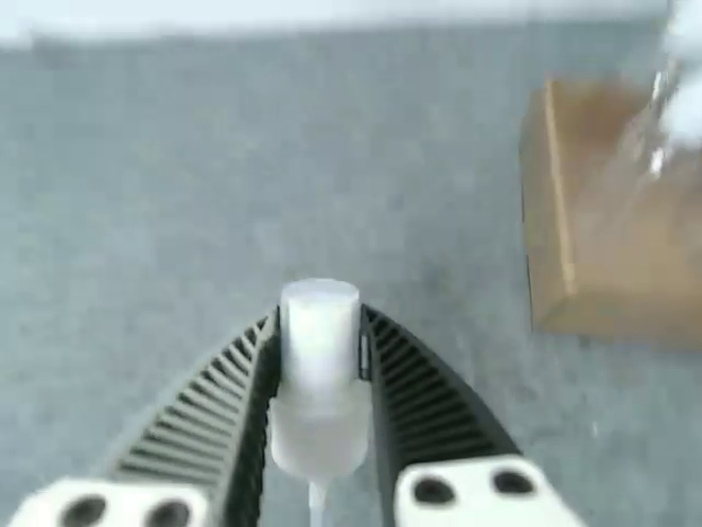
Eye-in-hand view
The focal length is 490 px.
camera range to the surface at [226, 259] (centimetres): 32.9
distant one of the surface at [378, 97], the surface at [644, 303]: surface at [378, 97]
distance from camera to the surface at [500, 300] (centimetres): 31.0
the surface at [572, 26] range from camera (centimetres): 44.8
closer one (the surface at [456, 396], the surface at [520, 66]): surface at [456, 396]
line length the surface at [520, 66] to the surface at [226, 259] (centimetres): 29.8
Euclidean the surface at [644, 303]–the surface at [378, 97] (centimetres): 25.0
